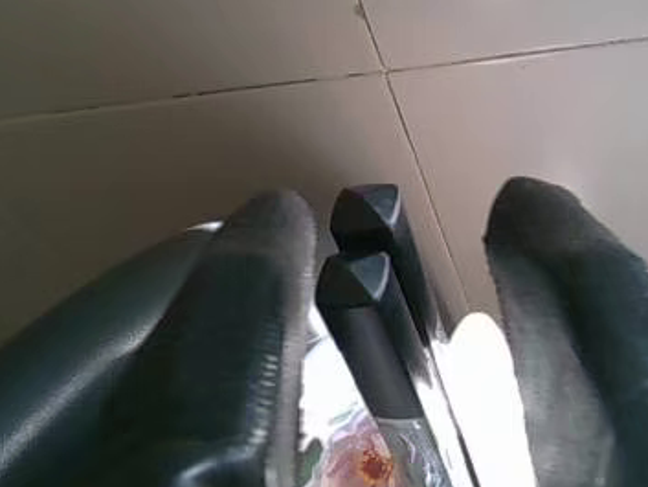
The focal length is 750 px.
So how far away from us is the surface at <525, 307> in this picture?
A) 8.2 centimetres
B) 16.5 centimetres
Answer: A
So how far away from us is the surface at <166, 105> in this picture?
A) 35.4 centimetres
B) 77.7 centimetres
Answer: A
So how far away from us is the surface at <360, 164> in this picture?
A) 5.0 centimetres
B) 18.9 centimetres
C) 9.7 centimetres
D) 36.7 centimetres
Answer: D
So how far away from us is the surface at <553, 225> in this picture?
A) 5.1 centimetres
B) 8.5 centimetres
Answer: B
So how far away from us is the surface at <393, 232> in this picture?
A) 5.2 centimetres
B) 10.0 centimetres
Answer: B
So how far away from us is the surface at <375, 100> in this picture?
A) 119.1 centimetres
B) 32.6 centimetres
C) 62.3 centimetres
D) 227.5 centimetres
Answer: B
